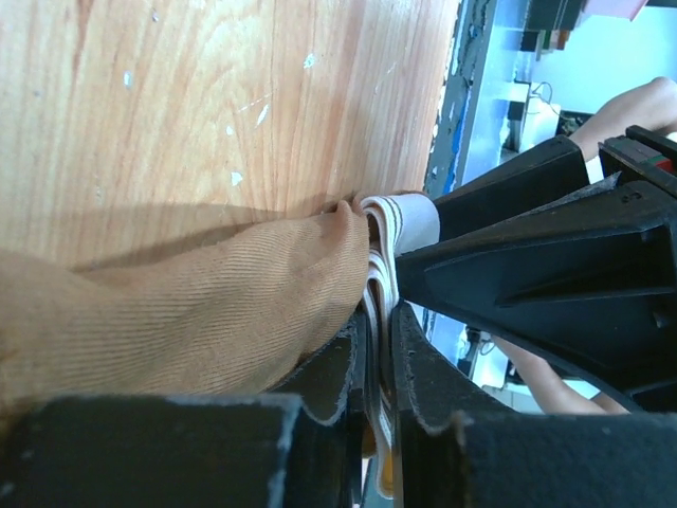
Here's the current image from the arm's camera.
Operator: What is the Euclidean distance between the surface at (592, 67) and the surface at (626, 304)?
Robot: Around 4.299 m
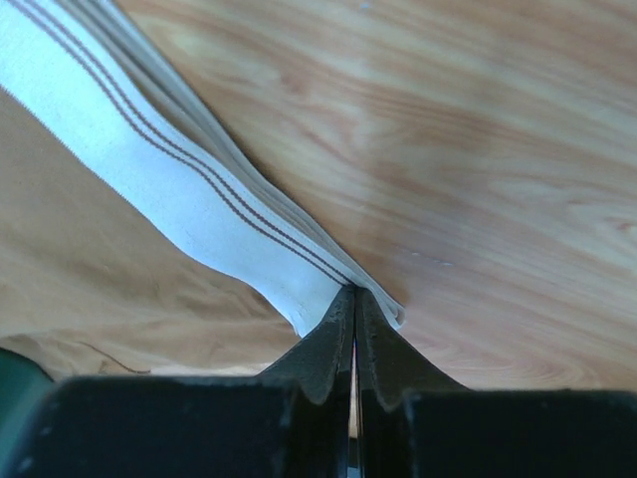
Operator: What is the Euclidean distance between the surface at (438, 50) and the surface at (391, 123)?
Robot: Around 0.020 m
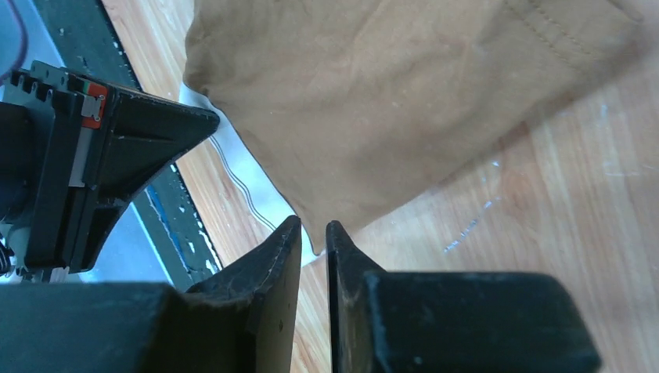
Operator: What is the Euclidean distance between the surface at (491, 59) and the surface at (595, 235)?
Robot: Around 0.081 m
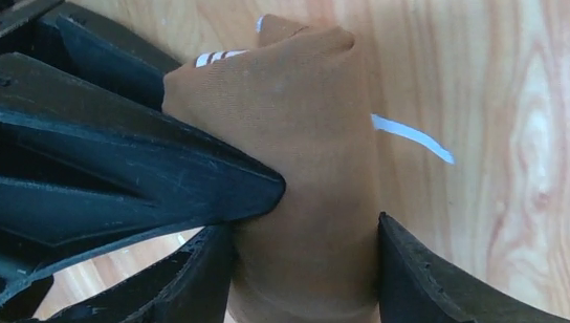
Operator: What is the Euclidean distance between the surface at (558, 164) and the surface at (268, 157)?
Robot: Around 0.081 m
